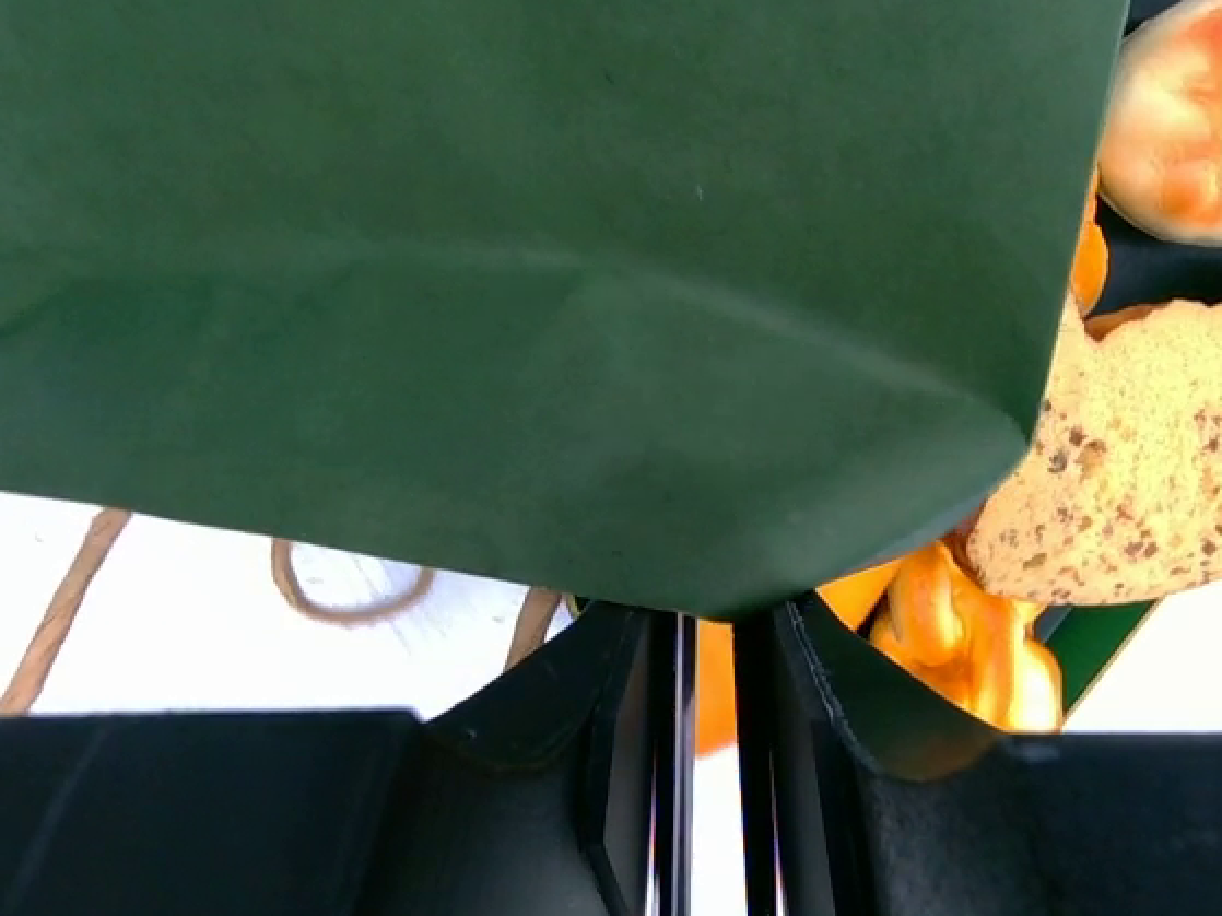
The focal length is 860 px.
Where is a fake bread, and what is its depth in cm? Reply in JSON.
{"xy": [1148, 490], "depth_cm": 23.9}
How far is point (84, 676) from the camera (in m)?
0.227
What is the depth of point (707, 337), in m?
0.125
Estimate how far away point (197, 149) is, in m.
0.129
